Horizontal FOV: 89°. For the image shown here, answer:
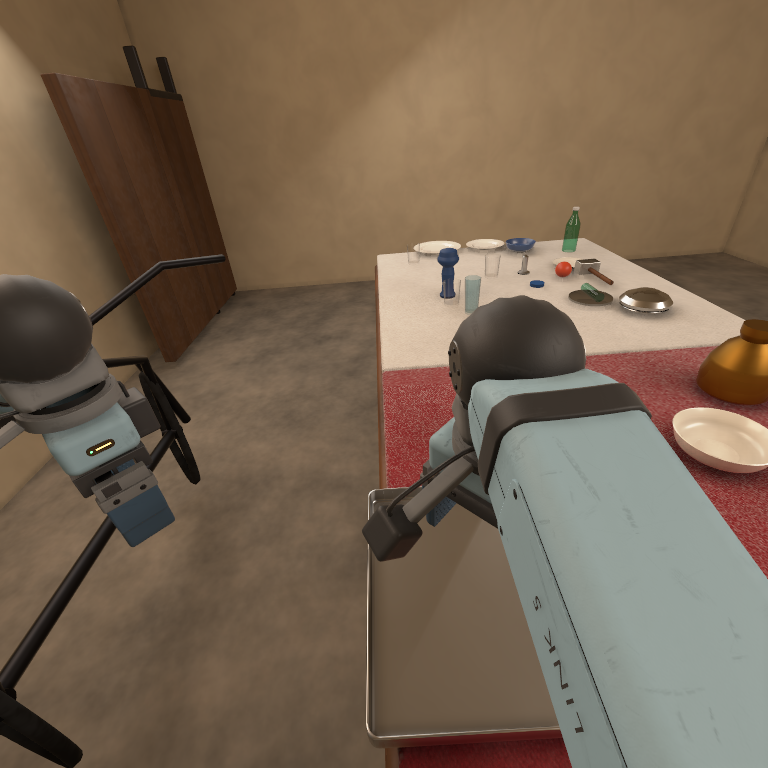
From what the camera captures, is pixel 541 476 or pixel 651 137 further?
pixel 651 137

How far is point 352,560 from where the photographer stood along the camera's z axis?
1.52m

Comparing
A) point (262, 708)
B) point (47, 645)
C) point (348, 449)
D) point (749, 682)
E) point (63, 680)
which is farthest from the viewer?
point (348, 449)

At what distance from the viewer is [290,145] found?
3.61m

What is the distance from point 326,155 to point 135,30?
1.71 meters

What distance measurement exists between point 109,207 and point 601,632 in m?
3.02

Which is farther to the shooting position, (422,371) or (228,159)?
(228,159)

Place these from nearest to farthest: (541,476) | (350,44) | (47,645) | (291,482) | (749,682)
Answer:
(749,682) < (541,476) < (47,645) < (291,482) < (350,44)

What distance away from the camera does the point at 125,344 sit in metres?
2.85

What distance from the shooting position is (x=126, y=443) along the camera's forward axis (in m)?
0.31

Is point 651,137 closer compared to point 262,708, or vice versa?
point 262,708

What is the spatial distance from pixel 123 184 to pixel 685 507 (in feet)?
10.47

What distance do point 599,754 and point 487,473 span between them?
10.3 centimetres

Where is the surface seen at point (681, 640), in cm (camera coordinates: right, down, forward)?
(8.3, 7.2, 10.9)

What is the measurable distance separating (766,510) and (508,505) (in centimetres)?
85.5

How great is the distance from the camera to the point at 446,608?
1.975ft

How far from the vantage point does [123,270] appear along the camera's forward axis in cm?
289.3

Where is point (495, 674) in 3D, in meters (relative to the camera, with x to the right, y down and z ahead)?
(0.150, 0.390, 0.526)

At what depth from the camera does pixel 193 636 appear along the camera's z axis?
4.349 ft

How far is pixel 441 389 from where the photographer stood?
110.8cm

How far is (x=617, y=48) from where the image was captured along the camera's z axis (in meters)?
3.30

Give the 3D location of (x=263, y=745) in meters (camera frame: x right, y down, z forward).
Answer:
(-0.330, 0.991, 1.074)

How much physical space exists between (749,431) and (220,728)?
5.063 ft
